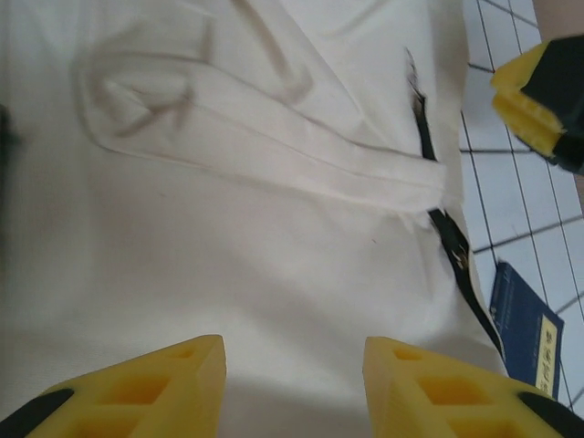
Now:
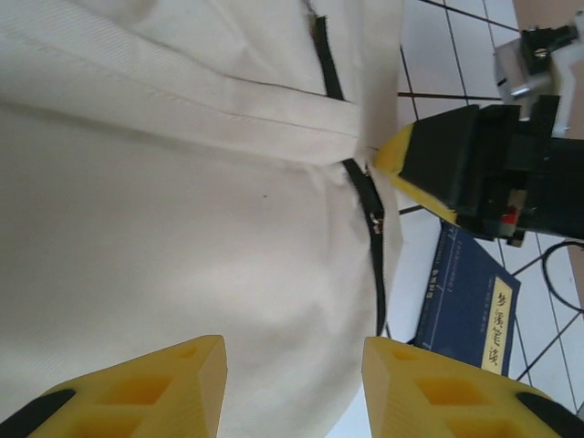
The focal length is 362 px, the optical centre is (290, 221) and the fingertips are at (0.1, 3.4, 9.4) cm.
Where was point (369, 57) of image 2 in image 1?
[439, 121]
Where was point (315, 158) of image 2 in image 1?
[411, 207]
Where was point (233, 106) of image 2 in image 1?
[357, 167]
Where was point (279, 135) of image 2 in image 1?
[388, 190]
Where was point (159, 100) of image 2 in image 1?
[305, 163]
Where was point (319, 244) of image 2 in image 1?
[419, 279]
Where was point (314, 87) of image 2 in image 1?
[413, 149]
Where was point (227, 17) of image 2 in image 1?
[354, 98]
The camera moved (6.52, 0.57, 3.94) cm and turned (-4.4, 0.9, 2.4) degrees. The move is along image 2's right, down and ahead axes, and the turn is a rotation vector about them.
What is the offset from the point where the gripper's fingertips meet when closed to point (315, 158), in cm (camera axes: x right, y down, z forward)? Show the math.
Match in image 1: (411, 207)
Lens distortion: small
Corrected for the turn = (411, 207) rotated by (4.4, -0.9, -2.4) degrees = (404, 174)
Disparity in x = 404 - 315 = 89 px
Pixels from centre = 404 - 290 = 114 px
Depth = (focal length * move right - pixels from centre * move ahead) / disparity = (362 * 6.52 - 114 * 3.94) / 89 = (2360.24 - 449.16) / 89 = 1911.08 / 89 = 21.5 cm
Right of the camera = (x - centre x) * depth / focal length = (315 - 290) * 21.5 / 362 = 1.5 cm
Down from the camera = (y - centre y) * depth / focal length = (158 - 221) * 21.5 / 362 = -3.7 cm
Offset = (right, down, depth) - fingertips = (1.5, -3.7, 21.5) - (0.1, 3.4, 9.4) = (1.4, -7.1, 12.1) cm
Would the fingertips close on that exact spot? no
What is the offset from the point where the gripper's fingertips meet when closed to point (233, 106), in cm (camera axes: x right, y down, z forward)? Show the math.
Match in image 1: (357, 167)
Lens distortion: small
Corrected for the turn = (357, 167) rotated by (4.4, -0.9, -2.4) degrees = (349, 136)
Disparity in x = 349 - 233 = 116 px
Pixels from centre = 349 - 290 = 59 px
Depth = (focal length * move right - pixels from centre * move ahead) / disparity = (362 * 6.52 - 59 * 3.94) / 116 = (2360.24 - 232.46) / 116 = 2127.78 / 116 = 18.3 cm
Right of the camera = (x - centre x) * depth / focal length = (233 - 290) * 18.3 / 362 = -2.9 cm
Down from the camera = (y - centre y) * depth / focal length = (106 - 221) * 18.3 / 362 = -5.8 cm
Offset = (right, down, depth) - fingertips = (-2.9, -5.8, 18.3) - (0.1, 3.4, 9.4) = (-3.0, -9.2, 8.9) cm
Would the fingertips close on that exact spot? no
